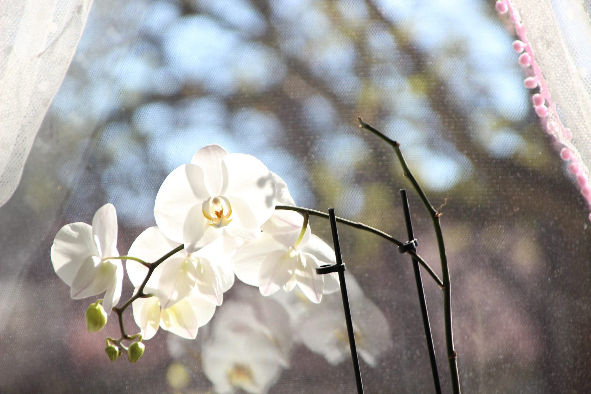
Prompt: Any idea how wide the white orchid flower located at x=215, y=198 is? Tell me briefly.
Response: 9.0 centimetres, roughly.

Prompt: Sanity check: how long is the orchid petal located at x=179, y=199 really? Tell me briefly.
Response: I'd guess 5.4 centimetres.

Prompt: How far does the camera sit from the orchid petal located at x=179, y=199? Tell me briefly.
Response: The camera is 37.4 centimetres from the orchid petal located at x=179, y=199.

